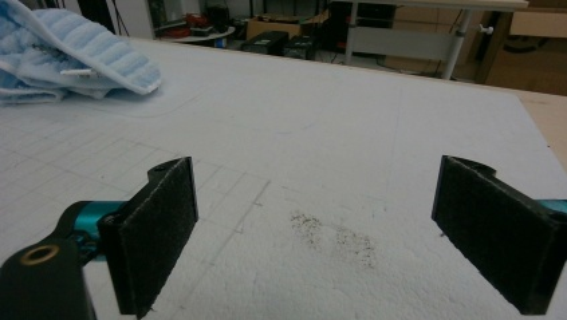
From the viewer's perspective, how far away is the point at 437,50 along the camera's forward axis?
63.47 inches

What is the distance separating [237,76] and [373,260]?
11.26 inches

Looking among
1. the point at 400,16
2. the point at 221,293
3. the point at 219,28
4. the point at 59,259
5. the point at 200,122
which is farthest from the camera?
the point at 400,16

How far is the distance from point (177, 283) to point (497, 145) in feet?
0.87

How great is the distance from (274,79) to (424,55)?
1.60 m

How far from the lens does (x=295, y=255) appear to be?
152 millimetres

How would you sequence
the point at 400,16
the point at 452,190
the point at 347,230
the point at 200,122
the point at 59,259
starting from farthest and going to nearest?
the point at 400,16, the point at 200,122, the point at 347,230, the point at 452,190, the point at 59,259

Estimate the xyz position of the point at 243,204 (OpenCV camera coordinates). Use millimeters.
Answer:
(-25, 28, 182)

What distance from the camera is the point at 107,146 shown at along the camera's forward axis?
0.753 ft

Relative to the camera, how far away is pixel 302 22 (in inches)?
87.58

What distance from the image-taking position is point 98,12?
1.17 m

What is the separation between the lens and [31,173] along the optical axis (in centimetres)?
20.0

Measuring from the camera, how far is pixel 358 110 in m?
0.29

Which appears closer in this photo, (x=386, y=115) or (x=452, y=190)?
(x=452, y=190)

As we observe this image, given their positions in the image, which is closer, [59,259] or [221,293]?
[59,259]

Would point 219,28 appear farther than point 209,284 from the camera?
Yes

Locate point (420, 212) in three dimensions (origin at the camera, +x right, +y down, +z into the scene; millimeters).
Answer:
(84, 32, 179)

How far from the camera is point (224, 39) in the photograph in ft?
6.39

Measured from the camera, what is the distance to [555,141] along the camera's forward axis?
9.84 inches

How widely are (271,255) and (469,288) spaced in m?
0.10

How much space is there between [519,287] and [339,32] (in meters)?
2.63

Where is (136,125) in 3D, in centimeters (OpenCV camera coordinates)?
(-13.2, -3.1, 25.9)

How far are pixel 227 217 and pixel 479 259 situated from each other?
128mm
